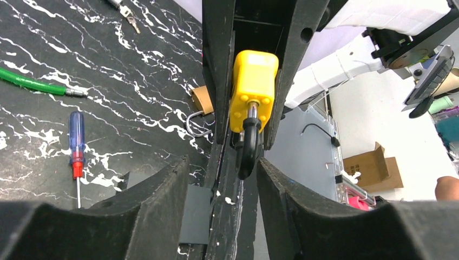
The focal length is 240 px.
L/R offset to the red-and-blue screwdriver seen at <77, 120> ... 0.22 m left.
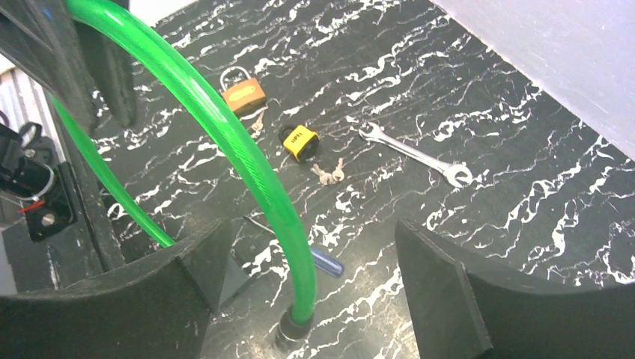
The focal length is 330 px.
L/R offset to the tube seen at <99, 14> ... 0.07 m left.
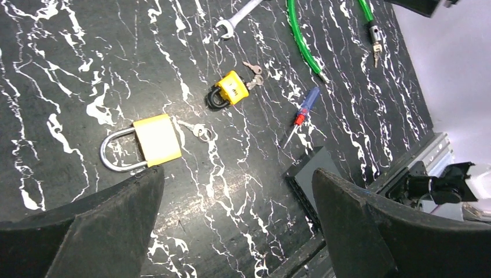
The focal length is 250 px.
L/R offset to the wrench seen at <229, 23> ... 0.02 m left.
